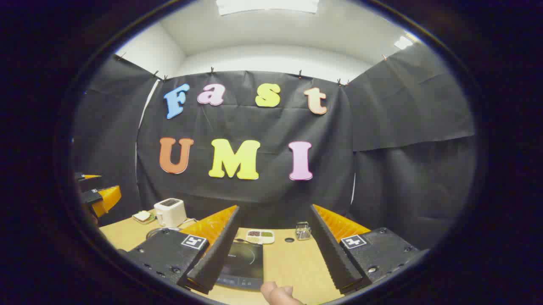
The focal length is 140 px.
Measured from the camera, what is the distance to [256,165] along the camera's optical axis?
959mm

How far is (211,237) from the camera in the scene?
8.0cm

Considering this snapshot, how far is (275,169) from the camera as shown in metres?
0.956

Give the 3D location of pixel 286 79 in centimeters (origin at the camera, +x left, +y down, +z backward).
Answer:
(-13.0, -81.1, -108.7)

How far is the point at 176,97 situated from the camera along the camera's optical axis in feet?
3.080

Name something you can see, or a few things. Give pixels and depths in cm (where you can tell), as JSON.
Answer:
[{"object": "wire holder", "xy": [303, 231]}, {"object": "induction cooktop", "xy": [244, 263]}, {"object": "toaster", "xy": [170, 212], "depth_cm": 54.7}, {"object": "small compartment dish", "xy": [260, 236], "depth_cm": 65.8}]

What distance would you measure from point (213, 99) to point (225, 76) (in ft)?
1.115

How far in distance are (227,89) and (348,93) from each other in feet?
3.729

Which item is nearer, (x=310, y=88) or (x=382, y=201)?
(x=382, y=201)

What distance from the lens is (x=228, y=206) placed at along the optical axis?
89.0cm

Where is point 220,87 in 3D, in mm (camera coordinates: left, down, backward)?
(463, -702, -1019)

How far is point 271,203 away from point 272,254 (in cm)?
46.1

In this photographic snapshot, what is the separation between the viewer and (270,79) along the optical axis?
107.7cm

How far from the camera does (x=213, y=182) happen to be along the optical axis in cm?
91.1

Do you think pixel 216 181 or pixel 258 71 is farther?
pixel 258 71

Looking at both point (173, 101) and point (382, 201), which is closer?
point (382, 201)

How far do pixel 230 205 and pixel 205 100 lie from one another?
0.985 m

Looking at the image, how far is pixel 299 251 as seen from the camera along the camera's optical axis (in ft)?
1.658
